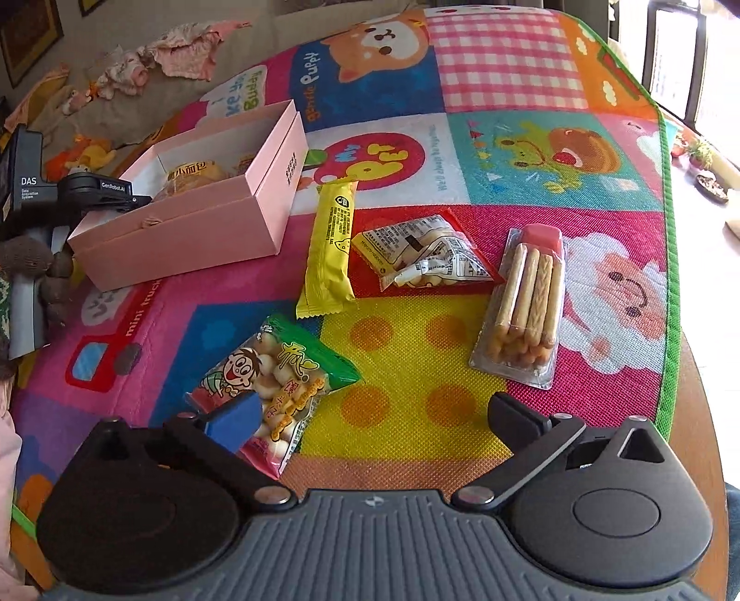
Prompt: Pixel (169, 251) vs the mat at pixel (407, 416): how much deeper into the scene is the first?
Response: 76 mm

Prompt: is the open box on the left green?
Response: no, it's pink

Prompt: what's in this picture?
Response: a gripper's view of several packaged snacks and a pink box on a colorful cartoon-patterned mat.

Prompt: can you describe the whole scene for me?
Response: a table is covered with a bright patchwork-style mat with cartoon animals on it, and a few packaged snacks are spread across it. a pink open box sits on the left with another gripper device reaching to it, while black gripper jaws fill the bottom of the view. behind the table there's a pale couch with some pink clothing on it.

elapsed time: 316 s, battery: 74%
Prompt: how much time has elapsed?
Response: 316 s

